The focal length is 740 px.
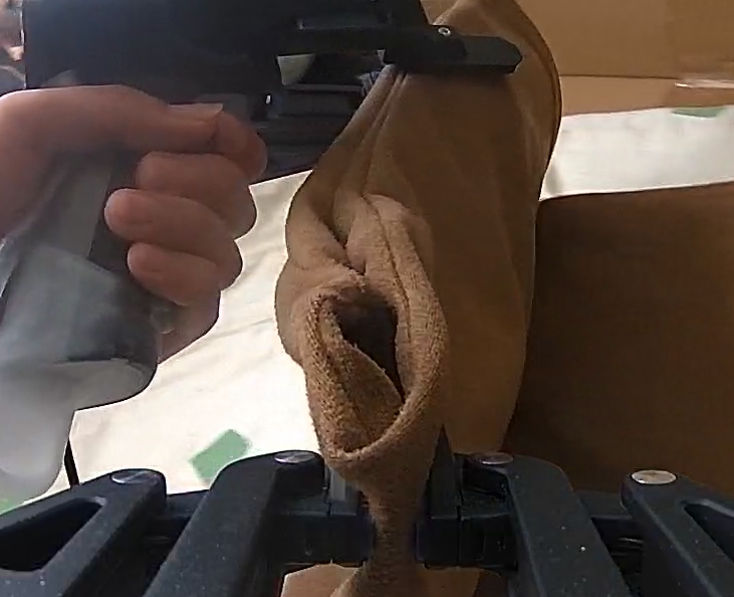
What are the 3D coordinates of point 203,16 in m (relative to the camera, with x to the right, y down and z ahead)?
(-0.049, -0.082, 0.205)

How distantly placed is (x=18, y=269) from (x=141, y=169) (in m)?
0.04

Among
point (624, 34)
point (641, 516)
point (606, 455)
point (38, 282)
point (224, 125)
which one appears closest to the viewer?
point (641, 516)

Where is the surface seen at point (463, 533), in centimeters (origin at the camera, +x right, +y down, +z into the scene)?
(1.2, 3.0, 9.1)

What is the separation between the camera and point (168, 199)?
193mm

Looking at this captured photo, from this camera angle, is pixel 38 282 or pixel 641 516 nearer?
pixel 641 516

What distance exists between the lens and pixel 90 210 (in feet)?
0.60

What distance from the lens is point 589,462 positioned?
299 millimetres

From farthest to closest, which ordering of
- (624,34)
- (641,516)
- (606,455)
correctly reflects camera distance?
(624,34) > (606,455) > (641,516)

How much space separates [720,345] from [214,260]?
0.22m

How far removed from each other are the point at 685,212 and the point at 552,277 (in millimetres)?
78

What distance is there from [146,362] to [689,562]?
0.14 meters

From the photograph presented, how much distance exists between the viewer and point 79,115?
0.604 ft

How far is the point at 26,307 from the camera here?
0.16m

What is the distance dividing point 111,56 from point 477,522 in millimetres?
176

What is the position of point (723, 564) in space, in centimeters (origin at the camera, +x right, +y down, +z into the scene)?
(3.5, 2.7, 6.5)

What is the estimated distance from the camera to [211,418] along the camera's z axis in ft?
1.59

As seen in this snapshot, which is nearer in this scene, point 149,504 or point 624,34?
point 149,504

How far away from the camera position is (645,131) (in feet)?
1.51

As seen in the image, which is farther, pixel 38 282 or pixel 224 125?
pixel 224 125

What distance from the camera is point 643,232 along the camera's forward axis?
0.37 meters

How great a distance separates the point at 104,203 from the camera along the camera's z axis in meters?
0.19

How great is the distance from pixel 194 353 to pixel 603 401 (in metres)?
0.32
